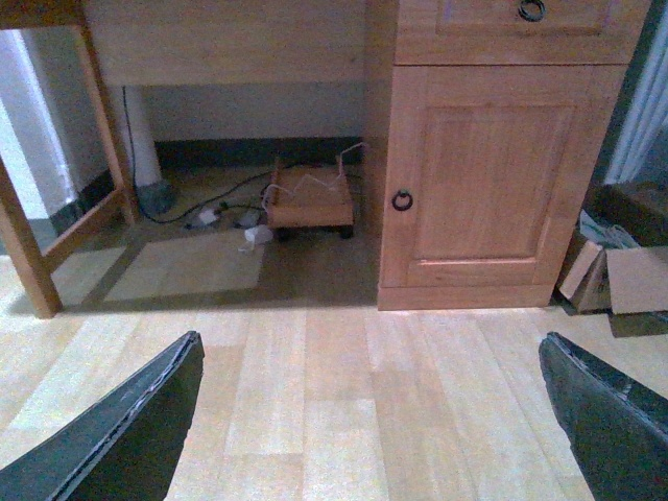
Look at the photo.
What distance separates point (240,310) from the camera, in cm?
around 98.6 cm
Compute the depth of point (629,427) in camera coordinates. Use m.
around 0.074 m
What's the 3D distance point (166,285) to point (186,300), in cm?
around 9.7 cm
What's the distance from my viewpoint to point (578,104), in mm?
around 752 mm
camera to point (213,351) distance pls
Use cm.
around 86.9 cm
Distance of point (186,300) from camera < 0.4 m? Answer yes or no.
no
